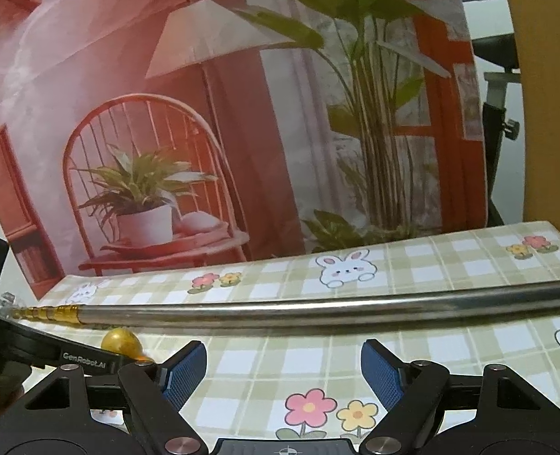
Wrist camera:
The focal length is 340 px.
[request] Quick one: depth of point <133, 74>? No need to be exact.
[reply] 60 cm
[request] Estimate the distance from the camera to point <122, 129>. No need to be exact.
[reply] 65 cm
[request] Given 100 cm, is point <377, 204> nearer the camera than that?
[reply] Yes
[request] Point <250, 78>: less than 24 cm from camera?
[reply] No
[request] Estimate the camera's range to point <307, 62>. No need to be exact.
[reply] 57 cm
